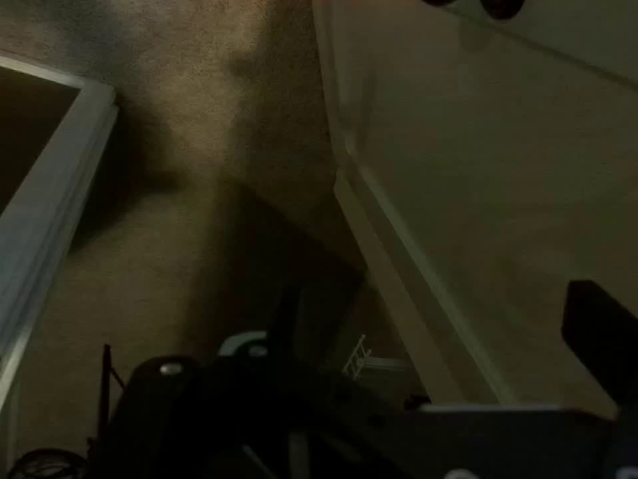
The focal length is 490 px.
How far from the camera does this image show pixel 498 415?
0.094 metres

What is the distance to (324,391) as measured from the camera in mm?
92

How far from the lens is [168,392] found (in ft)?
0.332

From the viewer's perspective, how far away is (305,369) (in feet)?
0.346

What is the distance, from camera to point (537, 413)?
9.4 centimetres

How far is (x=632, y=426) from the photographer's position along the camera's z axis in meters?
0.079

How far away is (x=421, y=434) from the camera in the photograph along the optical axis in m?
0.080
